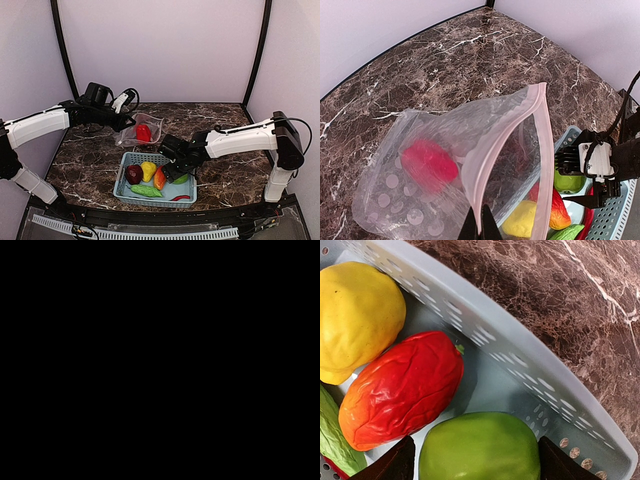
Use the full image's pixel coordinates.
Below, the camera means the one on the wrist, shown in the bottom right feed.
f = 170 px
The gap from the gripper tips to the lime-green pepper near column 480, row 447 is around 0.026 m.
